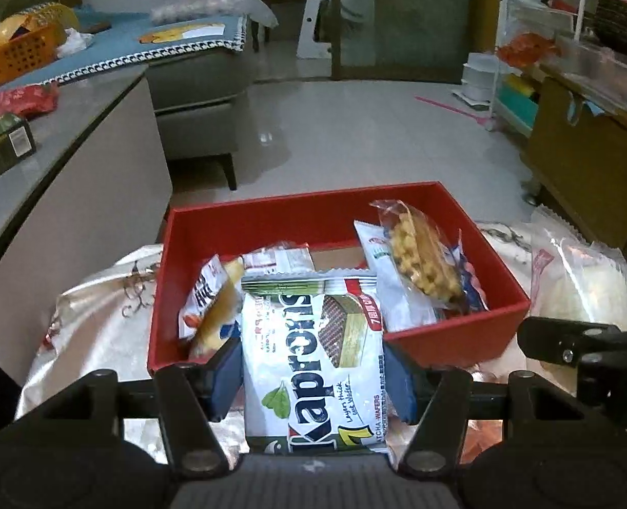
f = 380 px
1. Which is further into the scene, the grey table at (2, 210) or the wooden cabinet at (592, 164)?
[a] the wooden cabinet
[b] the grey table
[a] the wooden cabinet
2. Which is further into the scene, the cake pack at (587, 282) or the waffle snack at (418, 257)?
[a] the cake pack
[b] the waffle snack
[b] the waffle snack
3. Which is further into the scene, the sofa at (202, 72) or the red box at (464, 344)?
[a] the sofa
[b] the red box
[a] the sofa
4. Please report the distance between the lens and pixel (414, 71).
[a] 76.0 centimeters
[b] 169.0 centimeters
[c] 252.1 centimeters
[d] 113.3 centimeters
[b] 169.0 centimeters
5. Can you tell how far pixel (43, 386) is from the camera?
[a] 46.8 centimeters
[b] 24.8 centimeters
[b] 24.8 centimeters
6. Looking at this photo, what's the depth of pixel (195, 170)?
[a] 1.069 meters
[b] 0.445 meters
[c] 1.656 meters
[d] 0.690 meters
[a] 1.069 meters
